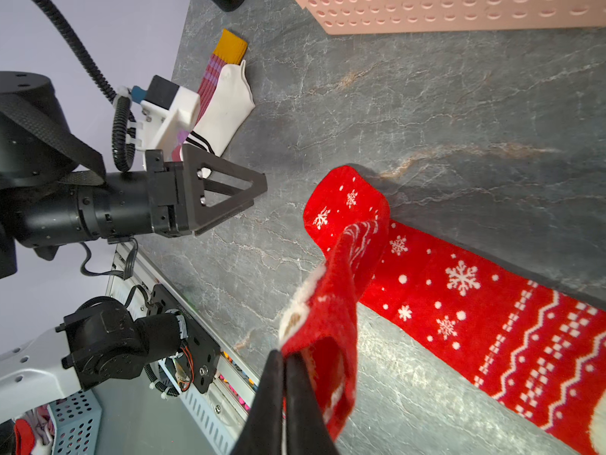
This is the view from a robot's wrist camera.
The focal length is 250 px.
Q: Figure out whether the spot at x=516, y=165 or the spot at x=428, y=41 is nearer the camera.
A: The spot at x=516, y=165.
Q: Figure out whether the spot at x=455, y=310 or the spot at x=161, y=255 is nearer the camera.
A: The spot at x=455, y=310.
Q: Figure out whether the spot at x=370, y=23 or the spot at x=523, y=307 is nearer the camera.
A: The spot at x=523, y=307.
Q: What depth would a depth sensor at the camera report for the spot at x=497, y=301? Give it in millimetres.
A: 195 millimeters.
